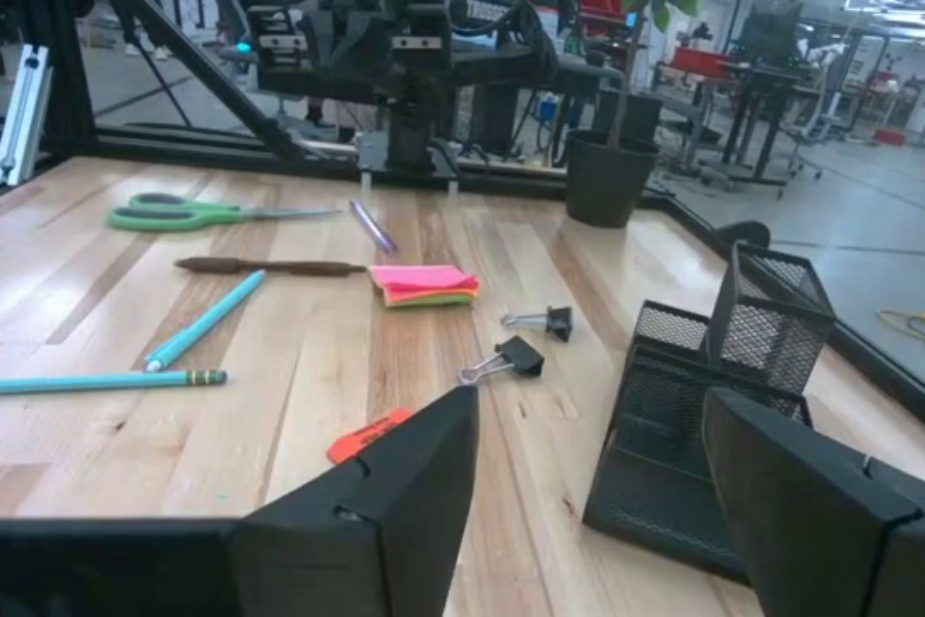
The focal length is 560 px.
If someone blew on the teal pen at (163, 357) from the side facing away from the middle of the photo, which way would it drift in the image, left or right?
right
To help a person at the camera spot the teal pen at (163, 357), should I tell them it's right or left of the black clip at (521, 359)?
left
